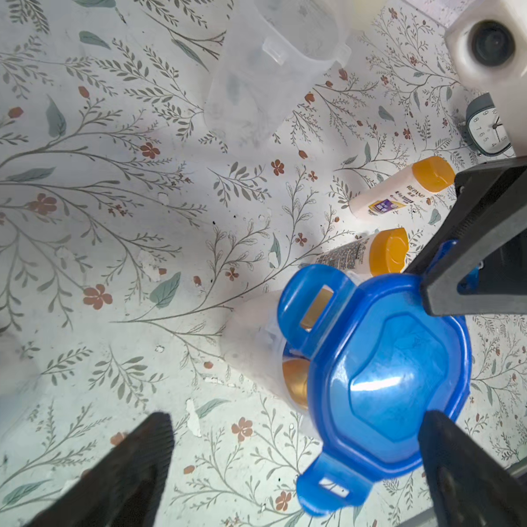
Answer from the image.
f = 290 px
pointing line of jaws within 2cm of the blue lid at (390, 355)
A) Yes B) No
B)
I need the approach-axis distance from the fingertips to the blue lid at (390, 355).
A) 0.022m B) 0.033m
B)
